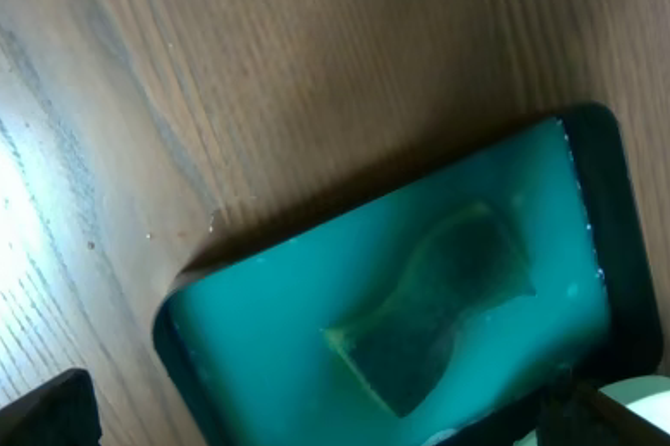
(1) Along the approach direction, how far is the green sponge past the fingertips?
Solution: approx. 19.5 centimetres
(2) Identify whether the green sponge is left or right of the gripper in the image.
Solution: right
